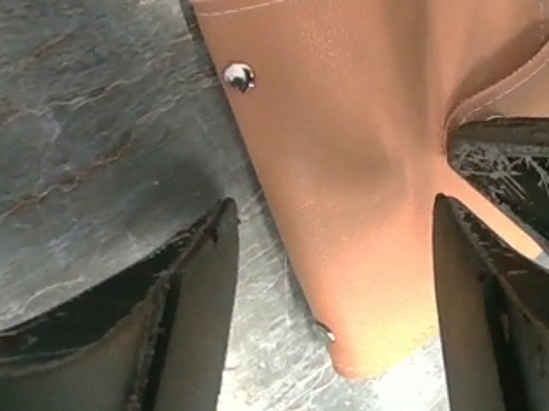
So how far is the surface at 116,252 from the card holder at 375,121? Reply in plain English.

Going straight from the surface at 116,252 to the card holder at 375,121 covers 6.1 centimeters.

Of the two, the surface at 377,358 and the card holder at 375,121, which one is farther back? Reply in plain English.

Seen from the camera, of the surface at 377,358 and the card holder at 375,121 the further one is the surface at 377,358.

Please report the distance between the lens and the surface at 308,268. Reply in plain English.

The camera sees the surface at 308,268 at a depth of 15.9 centimeters.

